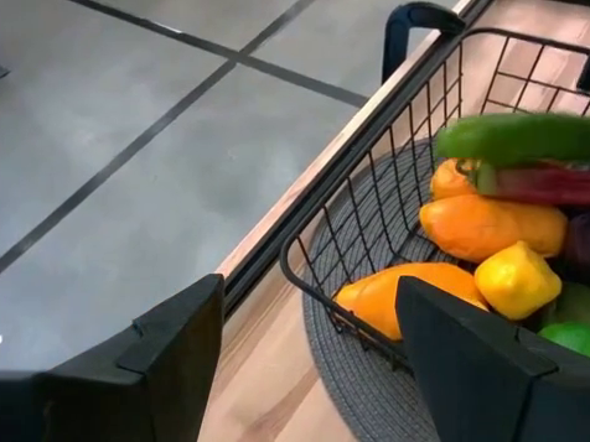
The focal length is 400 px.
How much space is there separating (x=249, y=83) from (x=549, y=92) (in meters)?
1.639

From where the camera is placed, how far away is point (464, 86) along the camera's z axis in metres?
0.481

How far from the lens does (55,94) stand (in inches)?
83.97

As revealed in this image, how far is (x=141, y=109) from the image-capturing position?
1941 mm

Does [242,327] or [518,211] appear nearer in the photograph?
[518,211]

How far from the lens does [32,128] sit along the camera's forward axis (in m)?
1.995

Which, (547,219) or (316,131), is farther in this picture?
(316,131)

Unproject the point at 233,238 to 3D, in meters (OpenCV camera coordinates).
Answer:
(-0.219, 0.062, 1.424)

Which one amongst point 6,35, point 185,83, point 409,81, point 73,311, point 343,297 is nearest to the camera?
point 343,297

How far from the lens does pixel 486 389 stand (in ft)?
0.227

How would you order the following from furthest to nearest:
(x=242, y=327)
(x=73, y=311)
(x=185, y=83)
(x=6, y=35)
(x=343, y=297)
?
(x=6, y=35)
(x=185, y=83)
(x=73, y=311)
(x=242, y=327)
(x=343, y=297)

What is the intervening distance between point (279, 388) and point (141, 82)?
6.912 ft

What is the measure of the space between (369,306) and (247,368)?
0.384 feet

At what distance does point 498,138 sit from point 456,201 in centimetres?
6.3

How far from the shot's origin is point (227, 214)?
1.490 metres

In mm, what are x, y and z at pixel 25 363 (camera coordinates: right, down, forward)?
(-890, 470, 1277)

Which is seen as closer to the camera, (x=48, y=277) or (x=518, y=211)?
(x=518, y=211)

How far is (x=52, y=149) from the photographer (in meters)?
1.877

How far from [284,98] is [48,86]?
1.392m

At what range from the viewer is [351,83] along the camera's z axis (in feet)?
5.896

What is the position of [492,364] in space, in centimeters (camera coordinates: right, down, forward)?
(3.3, 2.4, 6.7)

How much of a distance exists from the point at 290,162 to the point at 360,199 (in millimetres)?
1200

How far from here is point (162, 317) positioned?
77 mm
